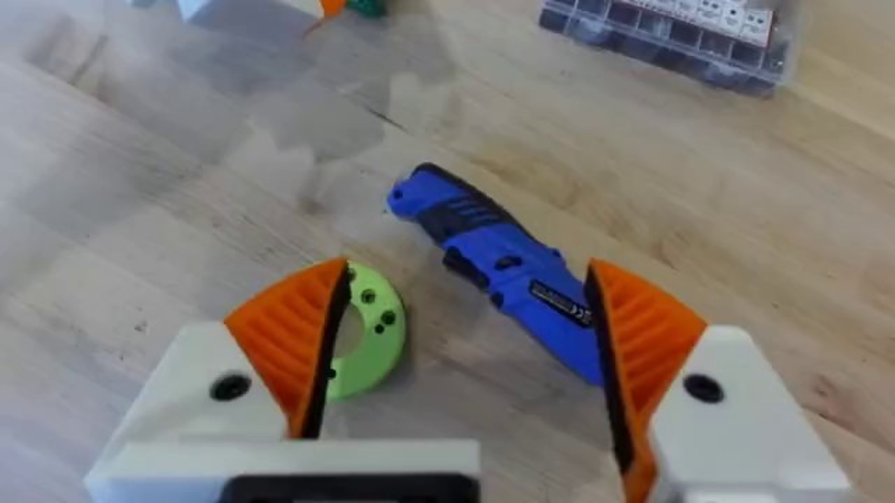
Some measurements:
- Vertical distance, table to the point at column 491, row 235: 35 millimetres.
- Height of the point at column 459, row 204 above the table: 34 millimetres.
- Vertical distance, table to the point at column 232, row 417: 263 millimetres.
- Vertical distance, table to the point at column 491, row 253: 37 millimetres.
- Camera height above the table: 355 millimetres.
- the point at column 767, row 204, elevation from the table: 0 millimetres.
